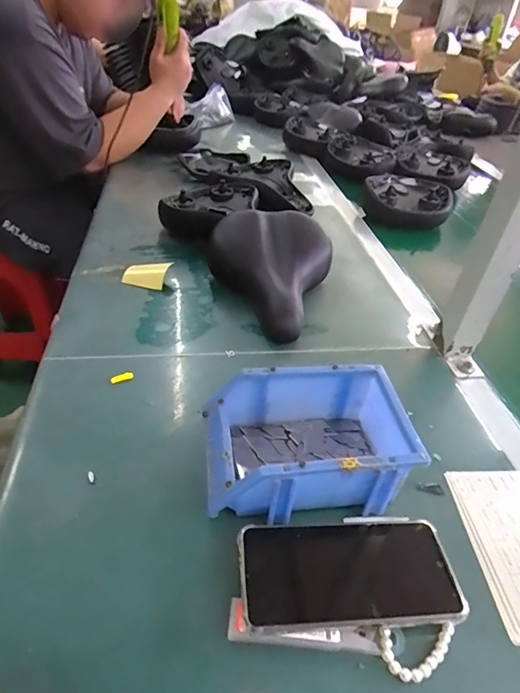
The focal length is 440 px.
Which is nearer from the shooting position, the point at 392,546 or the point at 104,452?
the point at 392,546

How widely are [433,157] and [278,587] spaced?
1.30 metres

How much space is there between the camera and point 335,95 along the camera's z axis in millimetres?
2073

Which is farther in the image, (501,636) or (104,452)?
(104,452)

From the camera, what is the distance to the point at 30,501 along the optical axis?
391 millimetres

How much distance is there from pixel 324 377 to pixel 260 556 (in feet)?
0.58

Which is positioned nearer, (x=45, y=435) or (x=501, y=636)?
(x=501, y=636)

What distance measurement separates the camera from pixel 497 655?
0.32 meters

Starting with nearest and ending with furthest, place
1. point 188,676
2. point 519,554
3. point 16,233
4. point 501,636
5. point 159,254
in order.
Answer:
1. point 188,676
2. point 501,636
3. point 519,554
4. point 159,254
5. point 16,233

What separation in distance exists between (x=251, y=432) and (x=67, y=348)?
0.25 metres

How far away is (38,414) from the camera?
0.46 meters

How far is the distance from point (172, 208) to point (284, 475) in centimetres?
59.2

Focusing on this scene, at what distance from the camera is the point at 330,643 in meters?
0.31

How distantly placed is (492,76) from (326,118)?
113.0cm

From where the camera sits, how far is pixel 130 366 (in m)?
0.53

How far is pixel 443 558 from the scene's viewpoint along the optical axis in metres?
0.35

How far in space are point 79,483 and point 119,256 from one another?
0.45 metres

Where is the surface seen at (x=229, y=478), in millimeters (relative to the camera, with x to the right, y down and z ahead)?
(-25, 109, 365)

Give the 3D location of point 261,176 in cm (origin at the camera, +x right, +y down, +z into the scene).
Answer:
(0.4, -39.5, 102.4)

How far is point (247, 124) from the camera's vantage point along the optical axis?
5.411 feet

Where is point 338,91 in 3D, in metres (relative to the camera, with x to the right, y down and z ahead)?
(0.368, -1.191, 2.060)

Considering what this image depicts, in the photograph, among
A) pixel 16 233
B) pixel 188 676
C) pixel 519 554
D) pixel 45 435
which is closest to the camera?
pixel 188 676

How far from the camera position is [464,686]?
1.003ft
